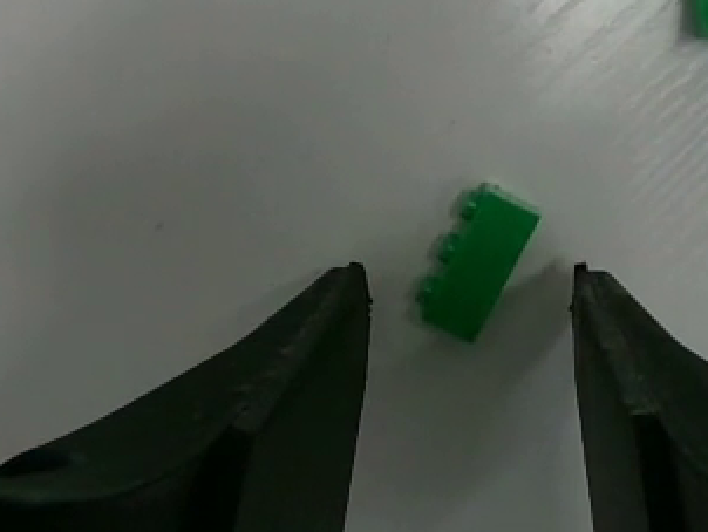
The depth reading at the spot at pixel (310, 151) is 149 millimeters.
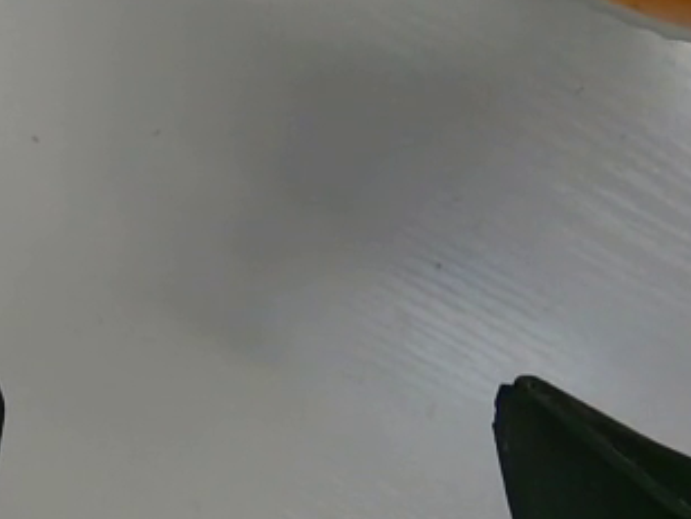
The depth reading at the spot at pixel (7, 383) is 301 millimeters.
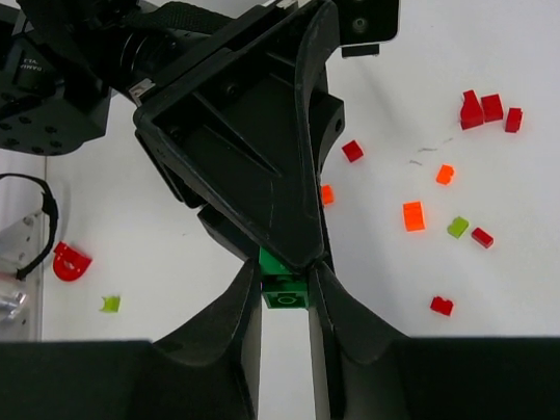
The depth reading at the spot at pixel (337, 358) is 71 millimeters.
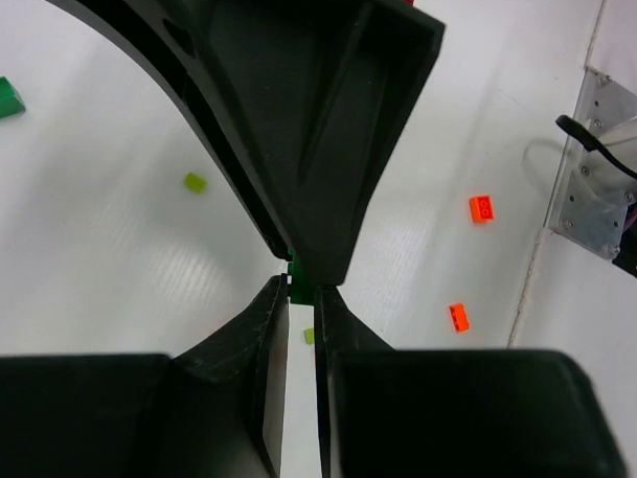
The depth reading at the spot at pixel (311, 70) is 107 millimeters.
